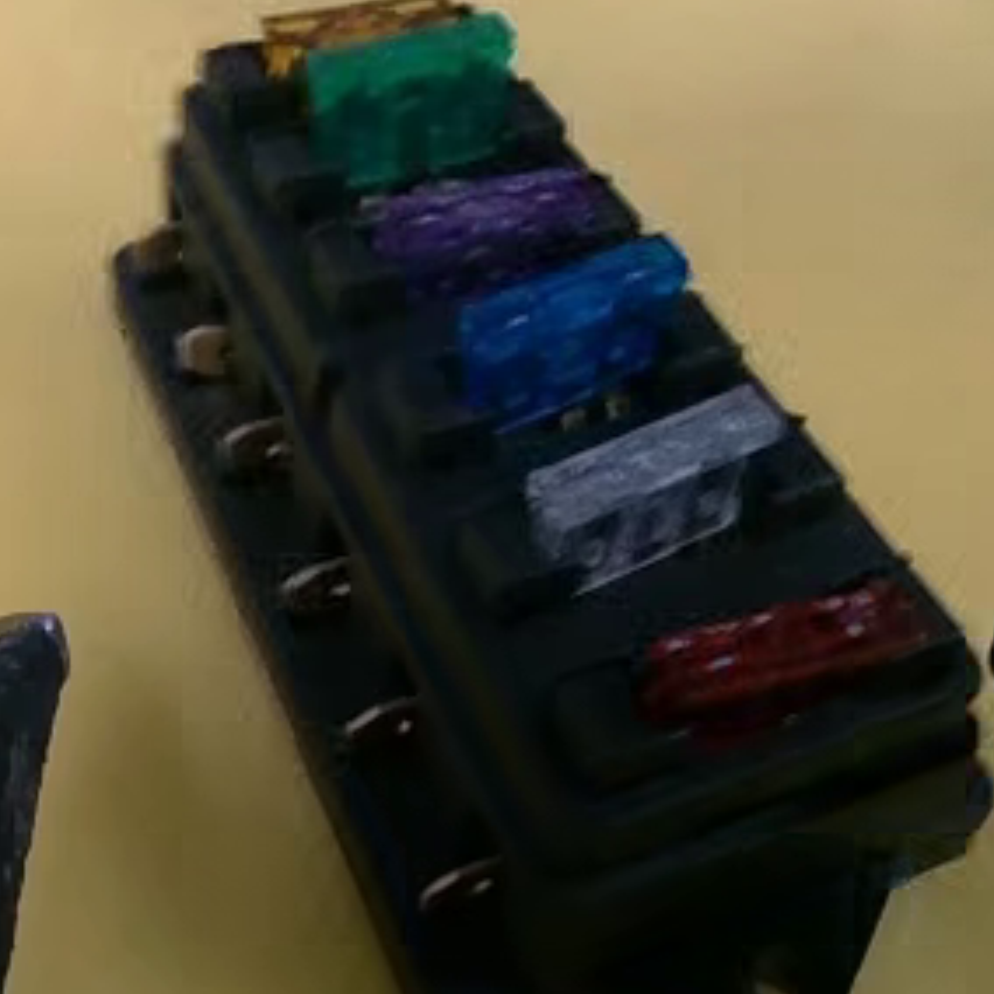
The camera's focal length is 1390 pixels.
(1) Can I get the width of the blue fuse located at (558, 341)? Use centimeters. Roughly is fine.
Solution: Around 1 cm
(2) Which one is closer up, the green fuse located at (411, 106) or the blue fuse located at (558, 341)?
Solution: The blue fuse
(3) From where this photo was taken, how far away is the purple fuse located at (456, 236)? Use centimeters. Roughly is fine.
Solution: Around 12 cm
